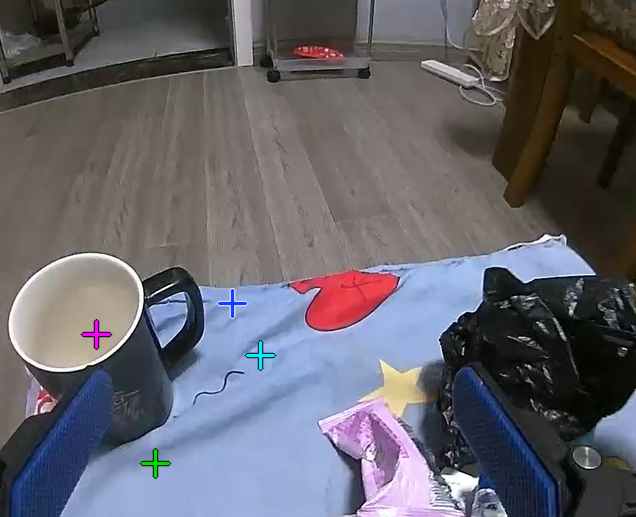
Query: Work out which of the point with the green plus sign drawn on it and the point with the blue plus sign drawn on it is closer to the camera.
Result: the point with the green plus sign drawn on it
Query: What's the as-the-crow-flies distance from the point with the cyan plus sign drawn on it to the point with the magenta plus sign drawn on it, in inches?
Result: roughly 5.0 inches
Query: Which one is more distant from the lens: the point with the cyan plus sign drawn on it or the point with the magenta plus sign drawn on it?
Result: the point with the cyan plus sign drawn on it
